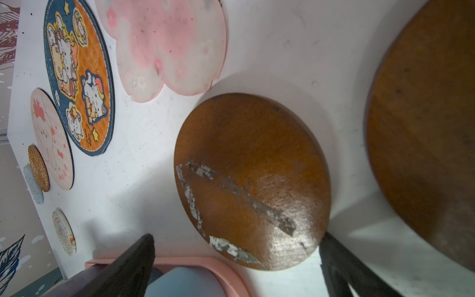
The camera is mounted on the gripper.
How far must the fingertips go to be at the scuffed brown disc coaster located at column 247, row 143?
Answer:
around 53 mm
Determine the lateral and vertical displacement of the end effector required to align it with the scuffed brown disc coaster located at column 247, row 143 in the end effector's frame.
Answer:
right: 6 mm / up: 46 mm
